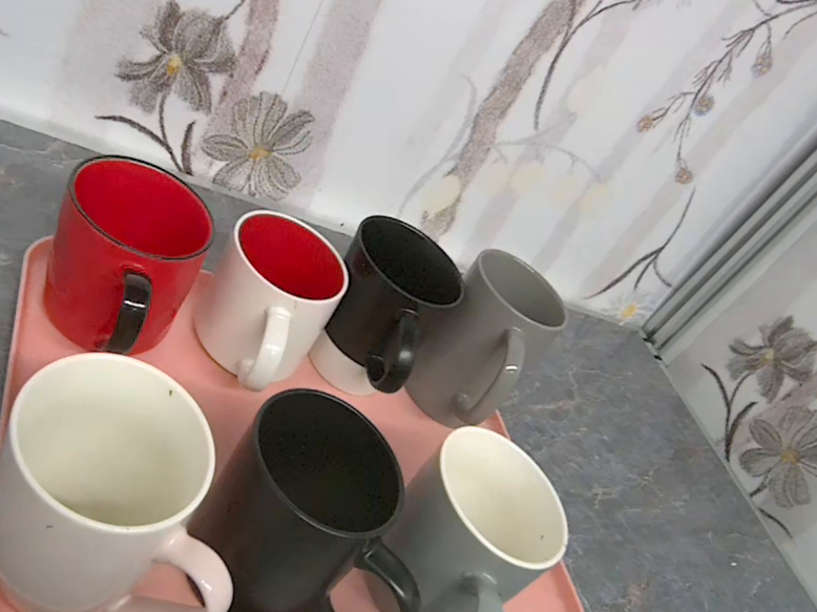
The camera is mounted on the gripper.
If the white glazed ceramic mug located at (103, 461) must leave the photo by the nearest side, which way does it travel, right or left? Answer in JSON.

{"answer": "left"}

From the camera's view, which side of the grey mug located at (488, 334) should I push, right or left, to slide it away from the white glazed ceramic mug located at (103, 461)? Answer in JSON.

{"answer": "left"}

From which side of the photo should a sideways-moving cover start so that the grey mug located at (488, 334) stays visible longer than the black mug located at (328, 465), right or left? Answer in JSON.

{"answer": "left"}

Does the grey mug located at (488, 334) fail to be nearer the camera than the white glazed ceramic mug located at (103, 461)? Answer in JSON.

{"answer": "yes"}

Were the two exactly the same model, which would appear bigger in this gripper's view, the white glazed ceramic mug located at (103, 461) or the grey mug located at (488, 334)? Answer in JSON.

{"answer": "the white glazed ceramic mug"}

